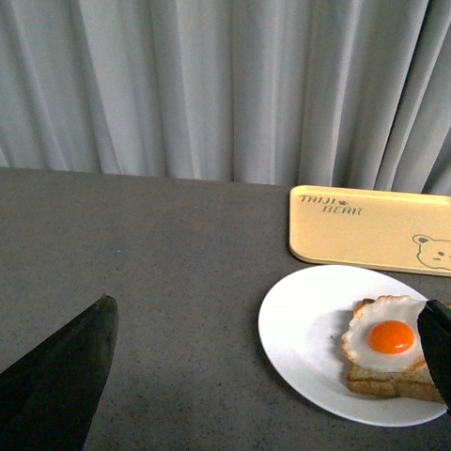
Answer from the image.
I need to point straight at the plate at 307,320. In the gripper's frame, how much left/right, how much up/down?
7.7 cm right, 22.8 cm down.
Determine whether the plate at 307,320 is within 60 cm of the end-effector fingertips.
Yes.
